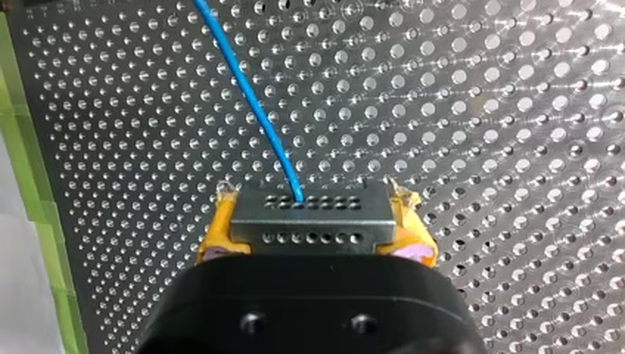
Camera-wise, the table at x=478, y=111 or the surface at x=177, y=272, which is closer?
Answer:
The nearer one is the table at x=478, y=111.
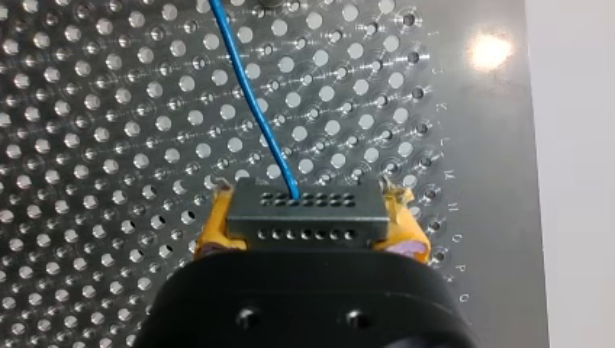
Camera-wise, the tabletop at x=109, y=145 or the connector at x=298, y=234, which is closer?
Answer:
The nearer one is the connector.
